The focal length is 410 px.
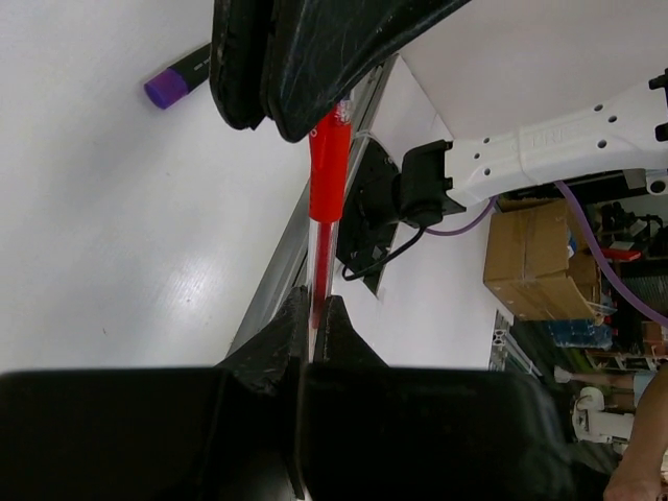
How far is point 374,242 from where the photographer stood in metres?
0.563

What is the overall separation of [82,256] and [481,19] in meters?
0.607

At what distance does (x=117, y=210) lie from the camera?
335 mm

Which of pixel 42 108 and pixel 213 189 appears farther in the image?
pixel 213 189

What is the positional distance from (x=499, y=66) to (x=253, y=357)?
0.703 meters

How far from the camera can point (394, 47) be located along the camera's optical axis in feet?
0.316

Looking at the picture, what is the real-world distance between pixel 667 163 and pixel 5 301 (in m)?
0.512

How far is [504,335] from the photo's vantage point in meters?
0.870

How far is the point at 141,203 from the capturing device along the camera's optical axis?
351 mm

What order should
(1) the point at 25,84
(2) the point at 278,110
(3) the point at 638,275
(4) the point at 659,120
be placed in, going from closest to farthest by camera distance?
(2) the point at 278,110, (1) the point at 25,84, (4) the point at 659,120, (3) the point at 638,275

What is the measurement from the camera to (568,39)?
579mm

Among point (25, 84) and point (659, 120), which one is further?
point (659, 120)

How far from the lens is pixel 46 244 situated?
0.296 metres

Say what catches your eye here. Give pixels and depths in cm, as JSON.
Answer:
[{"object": "purple-black marker", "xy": [179, 79], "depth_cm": 37.1}, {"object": "red pen", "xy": [328, 179], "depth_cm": 11.4}]

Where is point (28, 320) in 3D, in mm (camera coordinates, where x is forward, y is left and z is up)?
(283, 213, -47)

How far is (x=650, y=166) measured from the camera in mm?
345

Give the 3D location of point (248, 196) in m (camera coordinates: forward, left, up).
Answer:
(0.436, 0.090, 0.061)

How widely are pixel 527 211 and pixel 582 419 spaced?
19.56 inches
